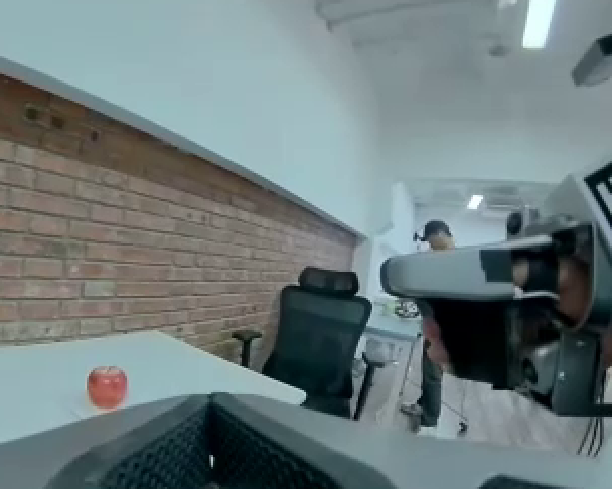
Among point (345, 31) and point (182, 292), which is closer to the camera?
point (182, 292)

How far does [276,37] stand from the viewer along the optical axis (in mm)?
1349

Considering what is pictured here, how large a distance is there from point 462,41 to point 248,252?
8.949 feet

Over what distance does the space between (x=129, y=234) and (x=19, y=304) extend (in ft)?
1.30

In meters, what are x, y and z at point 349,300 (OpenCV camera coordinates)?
(0.244, 0.308, 1.715)

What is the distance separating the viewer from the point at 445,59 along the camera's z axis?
2.80 m

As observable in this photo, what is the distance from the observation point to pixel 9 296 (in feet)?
1.63

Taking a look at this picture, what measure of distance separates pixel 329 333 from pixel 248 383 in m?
0.96

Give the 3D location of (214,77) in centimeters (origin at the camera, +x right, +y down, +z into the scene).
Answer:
(-29.1, -59.3, 96.1)

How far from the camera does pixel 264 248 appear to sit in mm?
1632

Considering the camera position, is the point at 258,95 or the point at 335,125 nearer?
the point at 258,95

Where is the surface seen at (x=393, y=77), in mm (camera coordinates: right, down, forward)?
(1036, -1821, 3260)

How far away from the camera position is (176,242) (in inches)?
40.47

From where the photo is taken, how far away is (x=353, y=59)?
258.6 centimetres

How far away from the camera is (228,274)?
4.424 feet

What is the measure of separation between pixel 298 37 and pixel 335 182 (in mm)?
973

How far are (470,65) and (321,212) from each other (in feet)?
7.67

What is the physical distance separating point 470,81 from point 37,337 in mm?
4119

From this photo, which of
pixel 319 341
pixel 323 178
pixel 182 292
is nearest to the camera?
pixel 182 292

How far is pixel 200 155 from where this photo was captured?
1.04m

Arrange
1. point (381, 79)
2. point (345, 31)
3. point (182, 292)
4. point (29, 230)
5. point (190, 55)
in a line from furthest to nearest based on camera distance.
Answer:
point (381, 79) > point (345, 31) > point (182, 292) > point (190, 55) > point (29, 230)

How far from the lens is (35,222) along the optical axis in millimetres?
554

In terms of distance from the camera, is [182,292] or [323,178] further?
[323,178]
